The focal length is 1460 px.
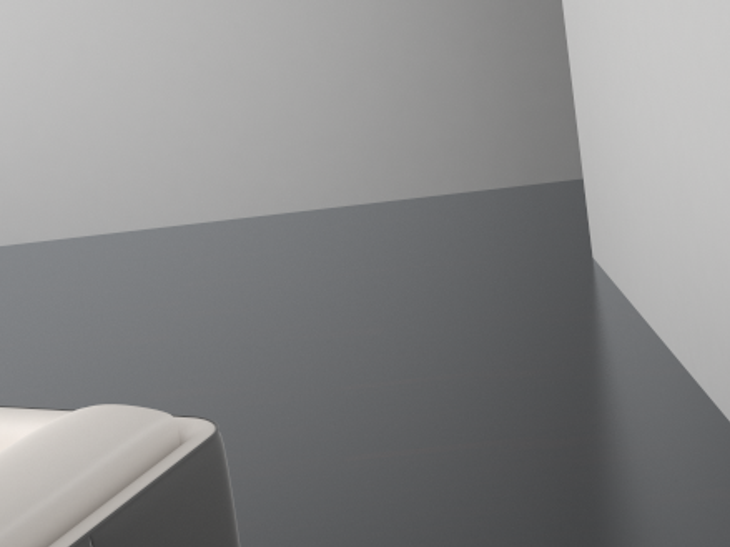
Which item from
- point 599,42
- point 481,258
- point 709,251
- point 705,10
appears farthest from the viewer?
point 481,258

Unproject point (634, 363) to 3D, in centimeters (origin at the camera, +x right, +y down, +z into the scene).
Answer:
(73, 23, 425)

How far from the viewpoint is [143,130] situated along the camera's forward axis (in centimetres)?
664

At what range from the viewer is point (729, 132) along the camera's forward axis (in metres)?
3.30

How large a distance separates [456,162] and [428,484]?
10.9ft

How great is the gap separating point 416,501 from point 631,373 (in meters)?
0.95

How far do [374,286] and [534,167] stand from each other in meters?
1.68

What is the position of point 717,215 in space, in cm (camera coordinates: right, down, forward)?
(81, -14, 353)

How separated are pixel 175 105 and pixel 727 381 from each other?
3.51 meters

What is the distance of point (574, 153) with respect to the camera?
6.74 metres

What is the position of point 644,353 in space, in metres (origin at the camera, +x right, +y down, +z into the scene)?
(0.77, 0.21, 4.32)

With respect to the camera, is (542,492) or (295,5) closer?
(542,492)

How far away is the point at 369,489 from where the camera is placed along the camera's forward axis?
357cm

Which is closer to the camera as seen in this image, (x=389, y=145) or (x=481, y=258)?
(x=481, y=258)

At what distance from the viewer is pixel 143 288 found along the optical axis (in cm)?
566

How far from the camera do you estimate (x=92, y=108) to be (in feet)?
21.7

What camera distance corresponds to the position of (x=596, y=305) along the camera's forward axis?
4825 millimetres

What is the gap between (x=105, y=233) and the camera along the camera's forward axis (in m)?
6.75

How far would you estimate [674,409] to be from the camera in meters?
3.87

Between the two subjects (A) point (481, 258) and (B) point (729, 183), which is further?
(A) point (481, 258)

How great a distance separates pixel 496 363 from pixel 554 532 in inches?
45.1

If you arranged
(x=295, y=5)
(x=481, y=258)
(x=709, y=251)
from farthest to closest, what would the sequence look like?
(x=295, y=5), (x=481, y=258), (x=709, y=251)

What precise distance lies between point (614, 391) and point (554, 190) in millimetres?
2638
